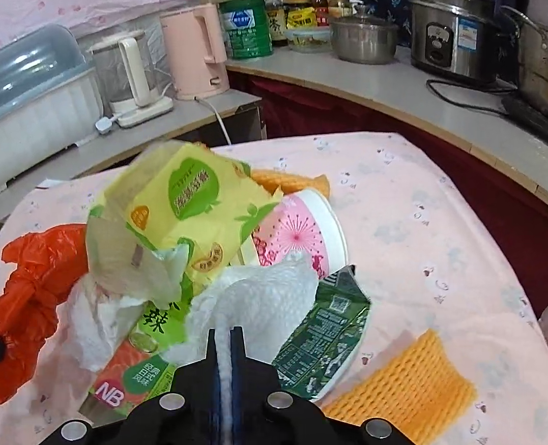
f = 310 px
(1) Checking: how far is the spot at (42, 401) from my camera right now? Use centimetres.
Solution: 17.8 centimetres
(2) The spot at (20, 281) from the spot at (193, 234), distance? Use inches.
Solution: 5.1 inches
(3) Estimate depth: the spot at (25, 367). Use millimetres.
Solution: 146 millimetres
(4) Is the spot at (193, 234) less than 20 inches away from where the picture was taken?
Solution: yes
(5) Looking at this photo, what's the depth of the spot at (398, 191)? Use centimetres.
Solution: 34.5 centimetres
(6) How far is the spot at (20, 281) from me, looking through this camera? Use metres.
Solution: 0.163 metres
